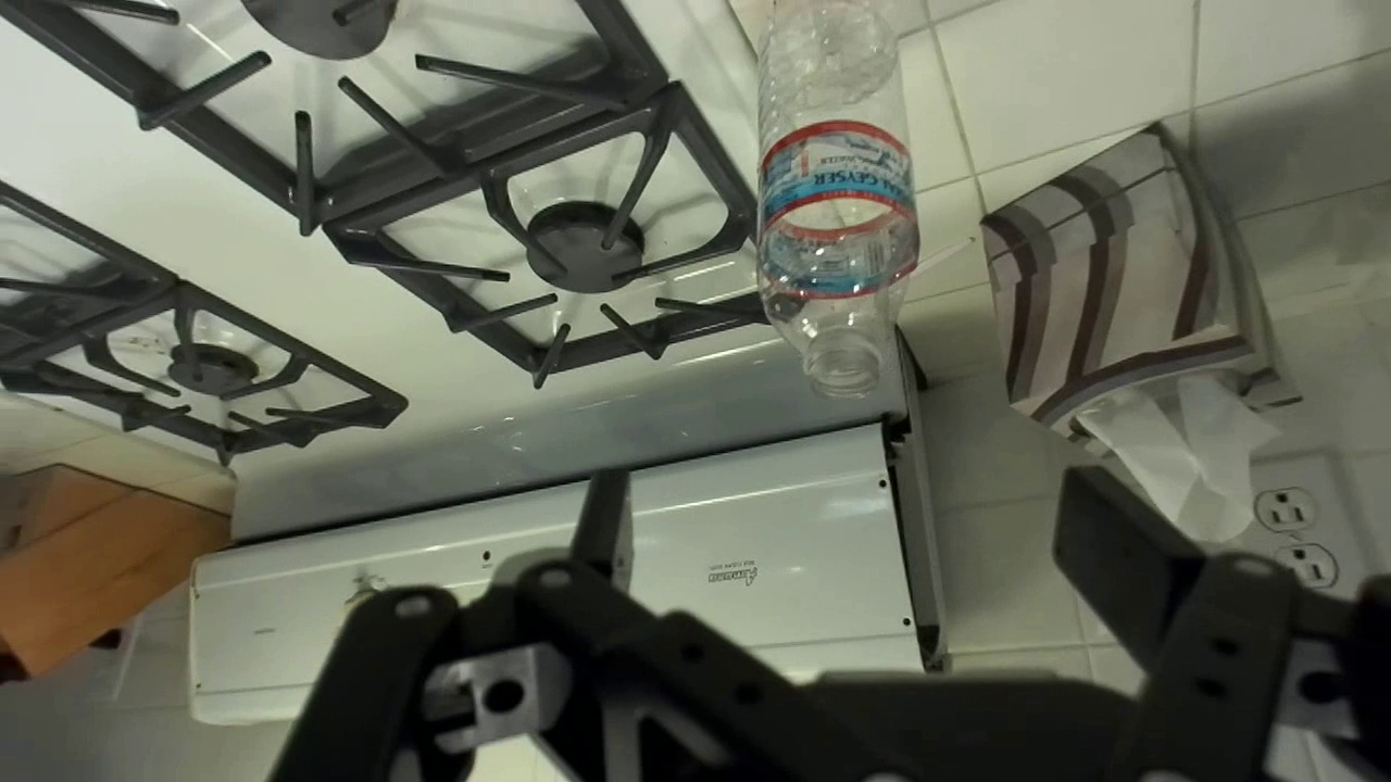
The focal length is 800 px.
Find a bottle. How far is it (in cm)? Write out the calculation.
Location: (838, 213)
Opposite edges: (760, 198), (913, 198)
Size in the image = 913 − 760 = 153 px
True size ≈ 5.8 cm
Distance from the camera = focal length × true size ÷ size in the image = 800 × 5.8 ÷ 153 = 30.3 cm
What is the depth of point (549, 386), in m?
0.71
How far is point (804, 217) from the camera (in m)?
0.29
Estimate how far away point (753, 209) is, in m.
0.50
